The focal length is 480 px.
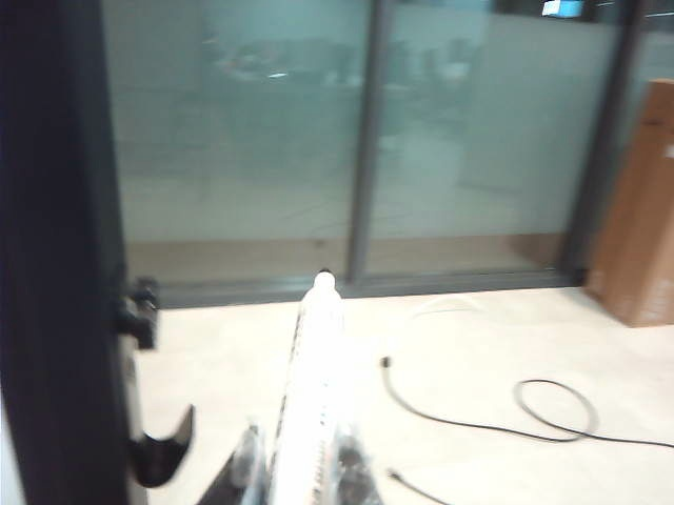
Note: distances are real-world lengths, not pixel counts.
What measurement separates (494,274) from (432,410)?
898 millimetres

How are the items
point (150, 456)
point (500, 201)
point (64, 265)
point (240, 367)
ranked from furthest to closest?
point (500, 201), point (240, 367), point (150, 456), point (64, 265)

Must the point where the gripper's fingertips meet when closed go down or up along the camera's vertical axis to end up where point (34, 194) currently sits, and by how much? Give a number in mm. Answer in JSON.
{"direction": "up", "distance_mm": 51}

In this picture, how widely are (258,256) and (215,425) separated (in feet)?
2.304

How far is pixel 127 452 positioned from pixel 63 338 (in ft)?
0.155

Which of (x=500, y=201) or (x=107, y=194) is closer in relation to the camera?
(x=107, y=194)

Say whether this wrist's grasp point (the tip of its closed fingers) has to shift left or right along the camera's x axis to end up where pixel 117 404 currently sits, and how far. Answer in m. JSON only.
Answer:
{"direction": "left", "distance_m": 0.059}

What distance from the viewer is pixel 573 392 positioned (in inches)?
62.27

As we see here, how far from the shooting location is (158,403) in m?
1.357

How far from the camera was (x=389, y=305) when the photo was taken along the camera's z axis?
6.612 feet

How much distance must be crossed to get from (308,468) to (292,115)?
162.9 centimetres

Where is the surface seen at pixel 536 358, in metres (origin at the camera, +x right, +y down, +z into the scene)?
(0.705, 0.391, 1.751)

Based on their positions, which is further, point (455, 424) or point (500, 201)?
point (500, 201)

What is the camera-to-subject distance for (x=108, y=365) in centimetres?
13.7

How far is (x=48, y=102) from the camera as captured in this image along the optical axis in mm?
107

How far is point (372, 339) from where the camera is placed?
176.4 centimetres

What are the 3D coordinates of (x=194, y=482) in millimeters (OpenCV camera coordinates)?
(-346, 540, 1122)

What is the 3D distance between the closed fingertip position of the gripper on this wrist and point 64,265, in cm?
7.5

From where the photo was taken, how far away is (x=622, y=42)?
1802mm

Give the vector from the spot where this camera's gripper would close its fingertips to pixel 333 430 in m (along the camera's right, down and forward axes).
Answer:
(0.007, 0.002, 0.009)

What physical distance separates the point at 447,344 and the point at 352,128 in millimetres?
862

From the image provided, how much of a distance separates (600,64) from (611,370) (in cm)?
114.2

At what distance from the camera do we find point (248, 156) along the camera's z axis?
1.658 meters

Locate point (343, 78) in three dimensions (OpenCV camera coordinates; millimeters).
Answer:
(3, -584, 1622)

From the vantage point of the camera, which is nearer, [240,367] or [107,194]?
[107,194]

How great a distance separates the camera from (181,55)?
147.2cm

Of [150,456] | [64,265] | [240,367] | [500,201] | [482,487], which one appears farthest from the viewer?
[500,201]
